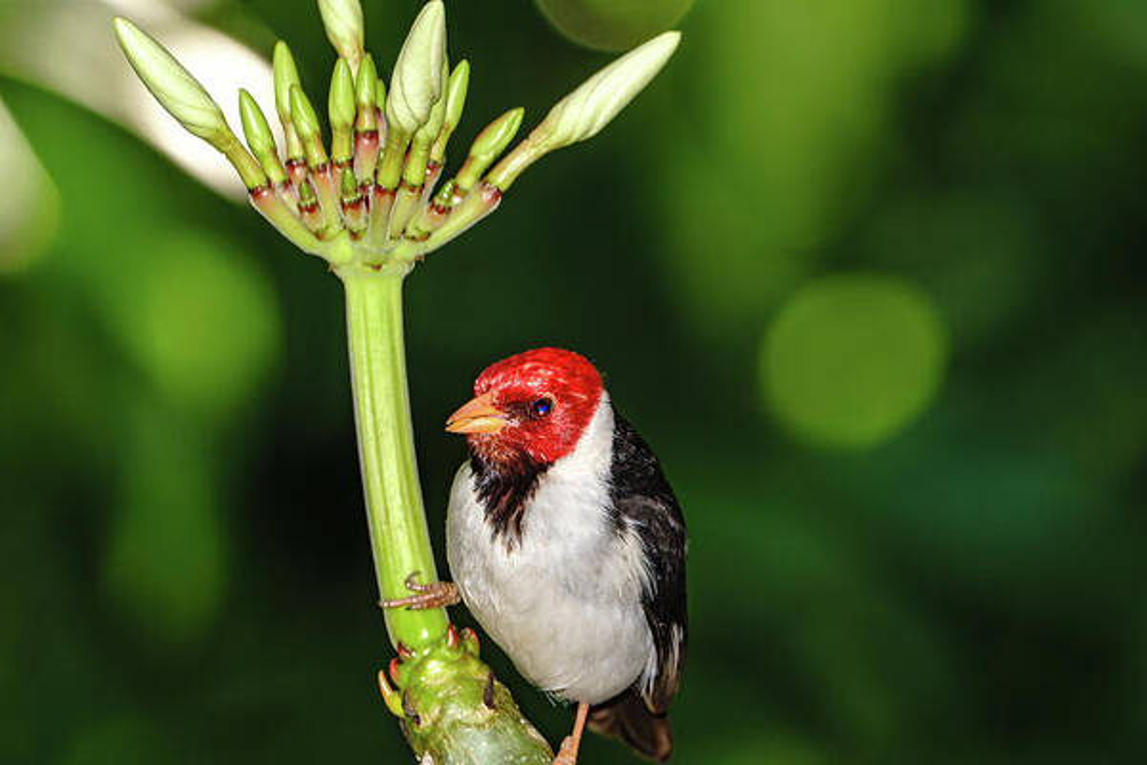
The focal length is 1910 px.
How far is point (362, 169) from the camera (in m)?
0.432
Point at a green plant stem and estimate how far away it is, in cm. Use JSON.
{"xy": [389, 450], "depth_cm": 42.5}
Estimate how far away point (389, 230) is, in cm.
43.5
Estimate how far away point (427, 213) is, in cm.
43.4
